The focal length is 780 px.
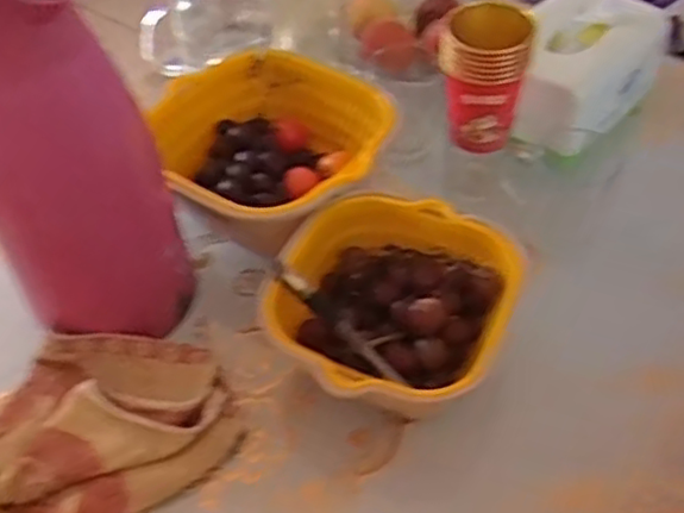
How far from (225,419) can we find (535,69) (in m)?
0.412

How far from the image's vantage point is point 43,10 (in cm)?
44.3

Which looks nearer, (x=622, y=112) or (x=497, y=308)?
(x=497, y=308)

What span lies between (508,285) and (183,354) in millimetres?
253

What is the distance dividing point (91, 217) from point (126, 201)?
0.028m

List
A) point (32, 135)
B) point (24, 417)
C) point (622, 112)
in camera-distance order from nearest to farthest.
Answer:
point (32, 135)
point (24, 417)
point (622, 112)

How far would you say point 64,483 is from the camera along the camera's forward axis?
537mm

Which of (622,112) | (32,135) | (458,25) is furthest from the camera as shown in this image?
(622,112)

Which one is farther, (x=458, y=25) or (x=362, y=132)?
(x=362, y=132)

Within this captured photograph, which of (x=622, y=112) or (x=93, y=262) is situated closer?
(x=93, y=262)

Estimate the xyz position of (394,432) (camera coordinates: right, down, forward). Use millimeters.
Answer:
(38, 130, 577)

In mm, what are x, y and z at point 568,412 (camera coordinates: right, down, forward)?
(167, 115, 581)

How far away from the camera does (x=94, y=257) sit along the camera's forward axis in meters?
0.583

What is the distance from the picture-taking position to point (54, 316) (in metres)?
0.595

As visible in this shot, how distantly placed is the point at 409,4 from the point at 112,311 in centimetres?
58.4

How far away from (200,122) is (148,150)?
19.6cm

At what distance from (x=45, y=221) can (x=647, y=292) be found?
1.631ft

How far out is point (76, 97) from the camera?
504 mm

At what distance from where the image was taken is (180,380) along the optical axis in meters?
0.597

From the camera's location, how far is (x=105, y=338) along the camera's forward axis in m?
0.600

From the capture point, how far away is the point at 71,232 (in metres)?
0.565

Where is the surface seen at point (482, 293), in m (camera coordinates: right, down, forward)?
(0.107, 0.028, 0.599)

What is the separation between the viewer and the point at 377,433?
57.7 cm
